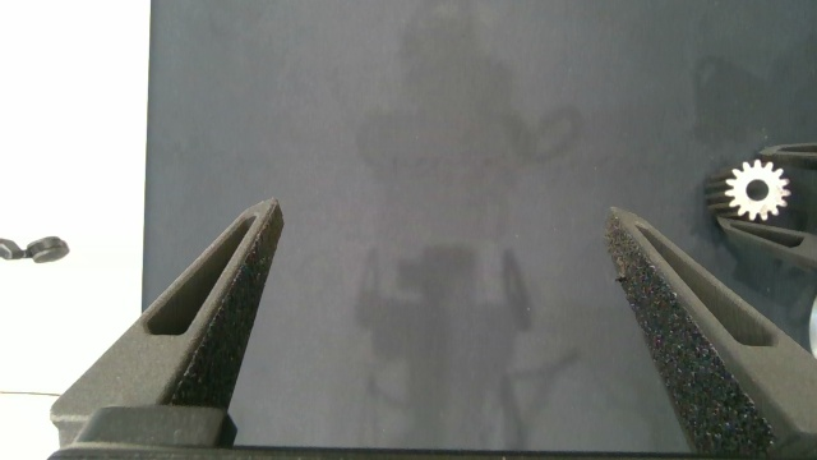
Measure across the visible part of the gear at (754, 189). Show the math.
Physical size ~ 3.9 cm
Endpoints: (730, 187), (789, 193)
Size in pixels = sqrt((789 - 730)**2 + (193 - 187)**2) = 59 px
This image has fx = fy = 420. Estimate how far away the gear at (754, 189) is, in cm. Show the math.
Distance = focal length * physical size / size in pixels = 420 * 3.9 / 59 = 27.8 cm
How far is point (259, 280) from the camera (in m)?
0.108
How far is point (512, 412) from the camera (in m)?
0.325
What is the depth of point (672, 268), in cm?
9.7
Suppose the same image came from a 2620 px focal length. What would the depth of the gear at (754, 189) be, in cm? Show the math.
Distance = focal length * physical size / size in pixels = 2620 * 3.9 / 59 = 173.2 cm
